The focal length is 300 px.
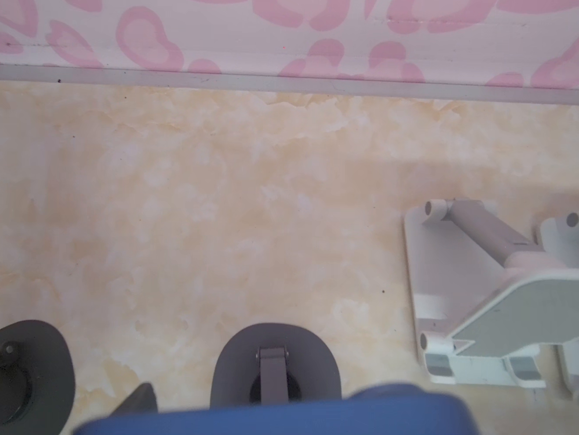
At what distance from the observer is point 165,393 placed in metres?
0.18

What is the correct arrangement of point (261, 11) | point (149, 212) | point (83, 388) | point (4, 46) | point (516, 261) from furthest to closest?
point (4, 46) → point (261, 11) → point (149, 212) → point (83, 388) → point (516, 261)

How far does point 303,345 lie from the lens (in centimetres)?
19.4

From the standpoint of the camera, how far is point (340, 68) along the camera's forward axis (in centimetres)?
28.8

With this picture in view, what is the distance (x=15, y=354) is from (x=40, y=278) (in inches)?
1.91

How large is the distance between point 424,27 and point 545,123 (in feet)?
0.41

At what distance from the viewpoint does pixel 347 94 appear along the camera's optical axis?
27.6 centimetres

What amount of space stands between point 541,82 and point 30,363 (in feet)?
1.54

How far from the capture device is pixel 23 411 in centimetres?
17.3

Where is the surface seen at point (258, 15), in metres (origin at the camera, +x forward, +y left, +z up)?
(0.248, 0.026, 0.153)

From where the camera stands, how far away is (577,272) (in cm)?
11.3

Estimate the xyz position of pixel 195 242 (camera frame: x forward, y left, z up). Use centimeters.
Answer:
(21.7, 7.1, -1.8)

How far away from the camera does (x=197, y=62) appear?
0.29m

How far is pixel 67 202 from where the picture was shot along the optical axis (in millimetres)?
226

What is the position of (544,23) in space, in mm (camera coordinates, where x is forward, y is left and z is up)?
(248, -196, 139)

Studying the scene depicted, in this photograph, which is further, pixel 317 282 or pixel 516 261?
pixel 317 282

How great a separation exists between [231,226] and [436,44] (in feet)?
0.74

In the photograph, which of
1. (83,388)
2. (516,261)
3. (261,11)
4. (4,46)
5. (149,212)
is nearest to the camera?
(516,261)

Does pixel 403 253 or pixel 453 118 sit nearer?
pixel 403 253

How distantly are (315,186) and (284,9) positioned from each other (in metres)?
0.13

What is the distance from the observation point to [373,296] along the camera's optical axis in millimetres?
207

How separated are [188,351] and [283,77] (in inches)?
9.23
